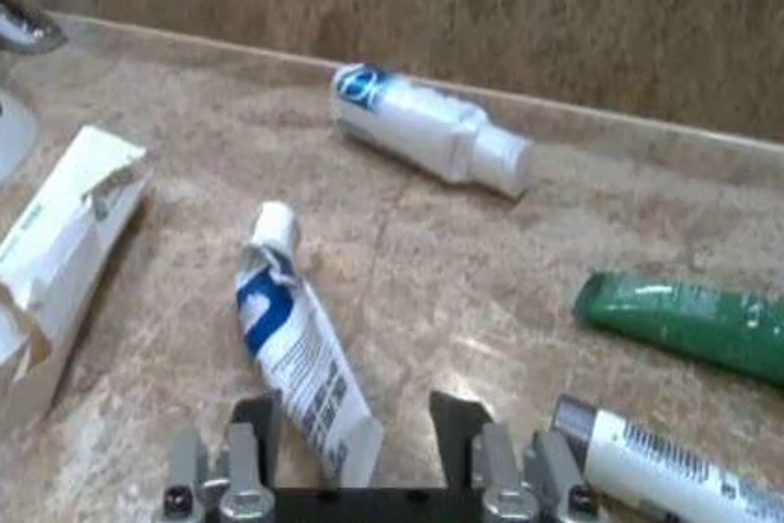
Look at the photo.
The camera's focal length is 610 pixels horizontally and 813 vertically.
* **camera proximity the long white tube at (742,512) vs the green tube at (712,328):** long white tube
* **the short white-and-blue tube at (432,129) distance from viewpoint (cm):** 34.5
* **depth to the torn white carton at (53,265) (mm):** 273
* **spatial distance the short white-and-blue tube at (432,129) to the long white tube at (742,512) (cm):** 20.2
